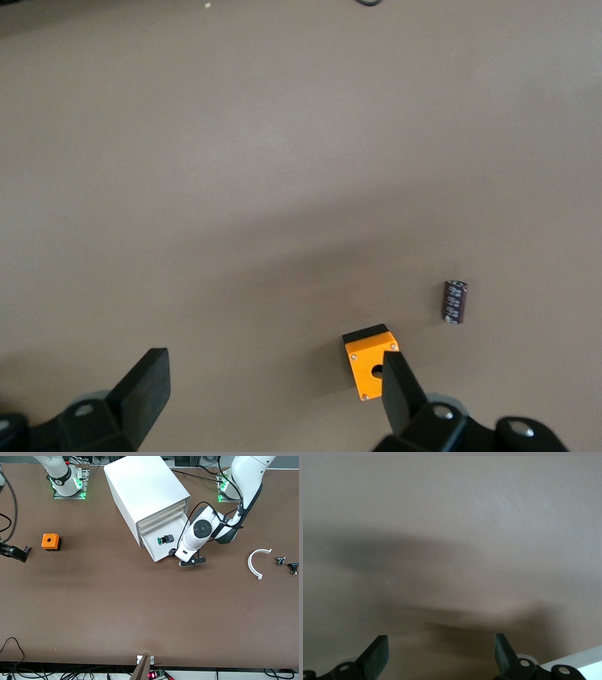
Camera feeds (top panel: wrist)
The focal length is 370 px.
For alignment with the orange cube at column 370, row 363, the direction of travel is right.
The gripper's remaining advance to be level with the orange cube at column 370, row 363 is 34.1 centimeters.
